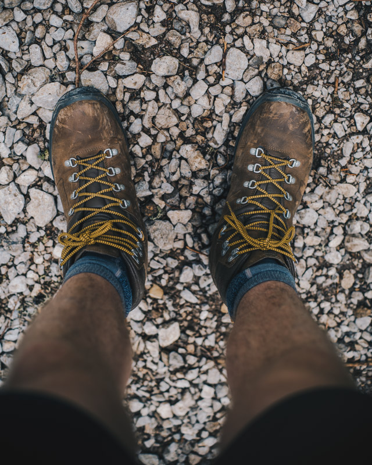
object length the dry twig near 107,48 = 10 cm.
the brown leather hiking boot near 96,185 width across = 10 cm.
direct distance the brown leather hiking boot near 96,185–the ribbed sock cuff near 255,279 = 25 cm.
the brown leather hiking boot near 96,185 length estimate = 30 cm.
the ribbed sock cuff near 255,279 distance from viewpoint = 46 cm.
